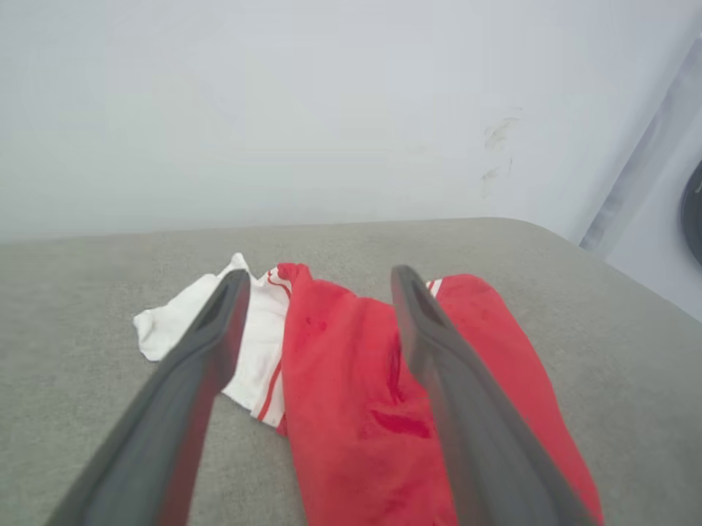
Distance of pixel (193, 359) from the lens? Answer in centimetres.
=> 7.2 centimetres
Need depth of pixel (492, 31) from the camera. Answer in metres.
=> 0.634 metres
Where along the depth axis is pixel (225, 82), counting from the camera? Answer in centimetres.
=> 49.9 centimetres
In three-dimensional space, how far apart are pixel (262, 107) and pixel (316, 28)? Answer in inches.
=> 5.5 inches
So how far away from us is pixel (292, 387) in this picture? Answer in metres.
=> 0.209 metres
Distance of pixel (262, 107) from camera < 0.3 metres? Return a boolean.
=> false
